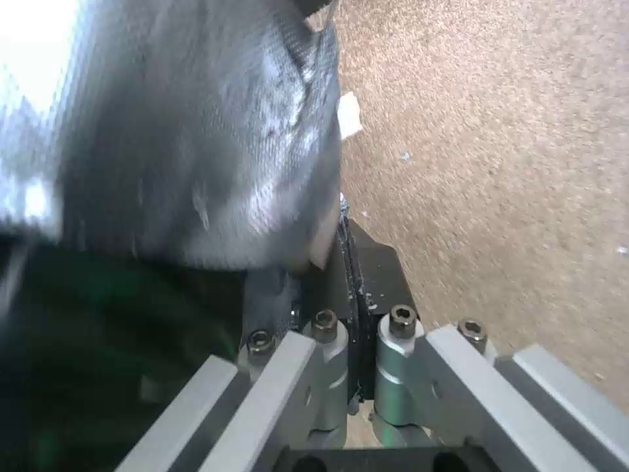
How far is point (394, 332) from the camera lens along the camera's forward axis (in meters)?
0.092
